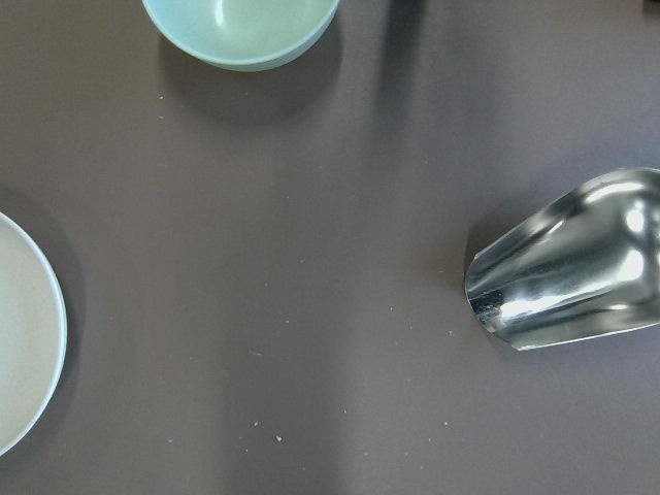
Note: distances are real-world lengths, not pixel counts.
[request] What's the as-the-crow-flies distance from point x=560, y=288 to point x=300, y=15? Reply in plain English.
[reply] Looks like 25.5cm.
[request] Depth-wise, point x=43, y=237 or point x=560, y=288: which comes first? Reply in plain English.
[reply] Point x=560, y=288 is nearer the lens.
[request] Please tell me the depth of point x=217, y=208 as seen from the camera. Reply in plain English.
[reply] Around 34.6cm.
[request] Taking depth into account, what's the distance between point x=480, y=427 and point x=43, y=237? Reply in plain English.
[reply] Roughly 34.5cm in a straight line.
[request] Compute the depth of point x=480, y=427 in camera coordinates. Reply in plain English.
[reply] I'd say 32.9cm.
